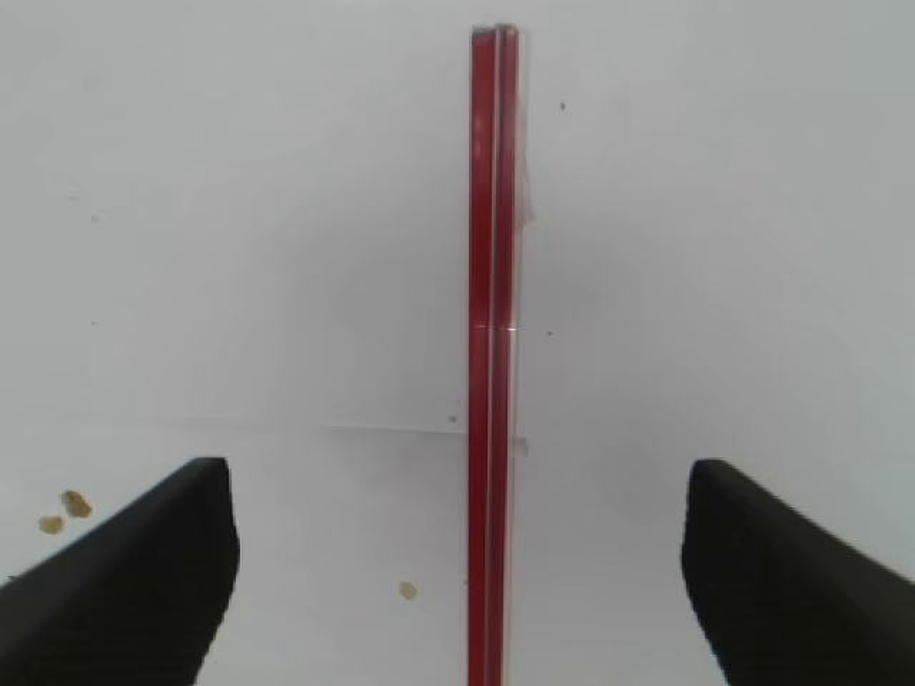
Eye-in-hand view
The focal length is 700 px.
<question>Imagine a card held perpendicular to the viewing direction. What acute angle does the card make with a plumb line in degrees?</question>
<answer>70°</answer>
